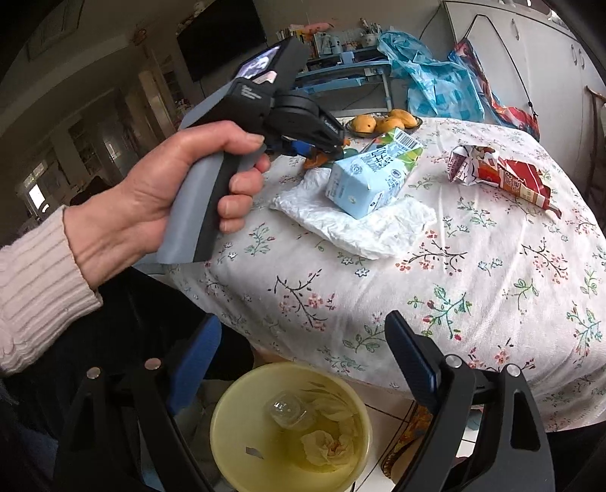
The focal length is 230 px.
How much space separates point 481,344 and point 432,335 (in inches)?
1.35

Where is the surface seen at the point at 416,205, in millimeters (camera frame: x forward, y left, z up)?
(200, -108, 46)

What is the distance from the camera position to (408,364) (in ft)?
0.265

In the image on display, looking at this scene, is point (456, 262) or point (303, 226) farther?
point (303, 226)

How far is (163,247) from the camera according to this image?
13.1 cm

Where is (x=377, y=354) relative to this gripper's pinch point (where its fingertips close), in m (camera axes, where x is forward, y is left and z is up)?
(0.020, -0.052, -0.035)

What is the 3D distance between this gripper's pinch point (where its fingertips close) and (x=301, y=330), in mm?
56

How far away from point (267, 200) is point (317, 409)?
40.9cm

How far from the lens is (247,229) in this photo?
24.8 cm

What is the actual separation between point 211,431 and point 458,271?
1.143ft

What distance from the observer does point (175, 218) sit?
0.434 ft

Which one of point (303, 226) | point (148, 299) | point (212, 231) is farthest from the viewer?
point (148, 299)

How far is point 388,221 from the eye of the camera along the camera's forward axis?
0.198 m

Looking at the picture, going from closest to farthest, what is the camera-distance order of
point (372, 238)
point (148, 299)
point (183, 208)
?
1. point (183, 208)
2. point (372, 238)
3. point (148, 299)

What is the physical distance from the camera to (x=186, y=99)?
2.277 meters

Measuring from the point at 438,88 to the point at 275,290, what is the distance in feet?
3.999

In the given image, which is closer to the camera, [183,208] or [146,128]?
[183,208]

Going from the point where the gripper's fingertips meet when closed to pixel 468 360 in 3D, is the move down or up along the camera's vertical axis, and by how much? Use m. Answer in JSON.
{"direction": "down", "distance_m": 0.029}

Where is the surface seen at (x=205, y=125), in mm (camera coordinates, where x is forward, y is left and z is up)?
(122, 62, 82)

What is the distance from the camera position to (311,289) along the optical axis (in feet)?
0.545

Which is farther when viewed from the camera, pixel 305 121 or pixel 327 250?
pixel 327 250

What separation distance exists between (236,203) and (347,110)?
4.867 ft

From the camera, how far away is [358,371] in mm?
183

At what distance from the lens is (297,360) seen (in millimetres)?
248

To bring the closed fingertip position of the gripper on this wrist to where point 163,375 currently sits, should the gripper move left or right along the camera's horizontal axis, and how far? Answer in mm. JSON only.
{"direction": "left", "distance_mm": 50}

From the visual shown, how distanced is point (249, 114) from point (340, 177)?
9.8cm

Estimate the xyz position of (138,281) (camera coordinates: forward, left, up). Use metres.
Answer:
(0.241, 0.208, -0.034)
